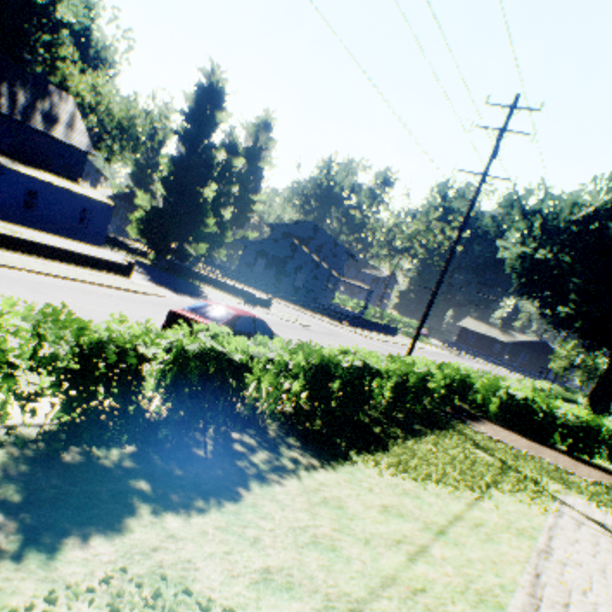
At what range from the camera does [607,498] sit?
1717 centimetres

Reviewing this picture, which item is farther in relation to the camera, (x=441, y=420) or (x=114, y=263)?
(x=114, y=263)

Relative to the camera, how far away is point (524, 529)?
36.9 ft

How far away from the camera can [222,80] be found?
4480cm

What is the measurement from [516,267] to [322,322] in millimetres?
15814

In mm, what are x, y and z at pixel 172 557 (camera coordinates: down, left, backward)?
(2657, 1415, -5450)

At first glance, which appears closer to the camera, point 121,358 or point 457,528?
point 121,358

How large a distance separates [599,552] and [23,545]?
1141cm

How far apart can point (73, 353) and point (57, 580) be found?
265 cm

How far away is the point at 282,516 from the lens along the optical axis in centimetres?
751

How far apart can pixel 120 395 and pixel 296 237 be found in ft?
225

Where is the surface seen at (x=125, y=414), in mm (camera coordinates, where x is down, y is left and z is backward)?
(1484, 2479, -7176)

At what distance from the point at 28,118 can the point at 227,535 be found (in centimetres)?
4447

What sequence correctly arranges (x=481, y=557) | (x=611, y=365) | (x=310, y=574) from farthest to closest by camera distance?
(x=611, y=365) > (x=481, y=557) > (x=310, y=574)

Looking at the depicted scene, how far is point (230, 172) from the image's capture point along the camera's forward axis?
2506 inches

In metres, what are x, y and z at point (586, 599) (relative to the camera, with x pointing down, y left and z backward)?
(4.63, -4.34, -8.90)

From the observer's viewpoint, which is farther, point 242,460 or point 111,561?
point 242,460

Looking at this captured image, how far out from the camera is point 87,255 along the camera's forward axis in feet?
84.2

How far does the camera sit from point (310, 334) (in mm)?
34650

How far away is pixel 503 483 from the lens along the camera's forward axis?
14.6 meters

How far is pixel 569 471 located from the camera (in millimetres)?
19510

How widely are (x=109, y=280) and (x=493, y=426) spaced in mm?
17936

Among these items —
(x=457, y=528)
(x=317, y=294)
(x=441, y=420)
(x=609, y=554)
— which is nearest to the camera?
(x=457, y=528)
